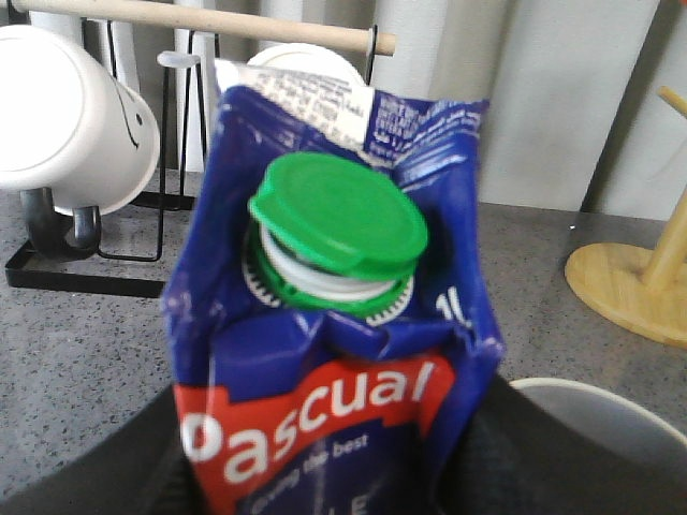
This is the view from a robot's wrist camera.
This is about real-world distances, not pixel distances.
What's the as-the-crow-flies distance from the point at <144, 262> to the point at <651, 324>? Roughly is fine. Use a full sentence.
The distance of the point at <144, 262> from the point at <651, 324> is about 38cm.
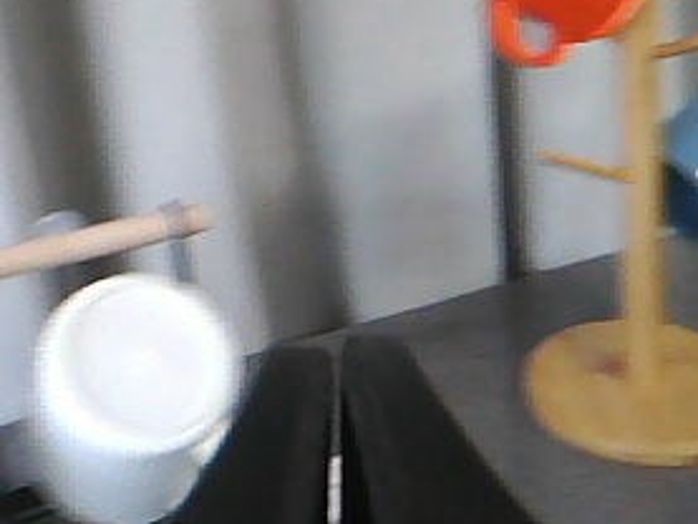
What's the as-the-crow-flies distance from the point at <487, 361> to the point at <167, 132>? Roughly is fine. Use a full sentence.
The distance of the point at <487, 361> from the point at <167, 132> is about 24cm.
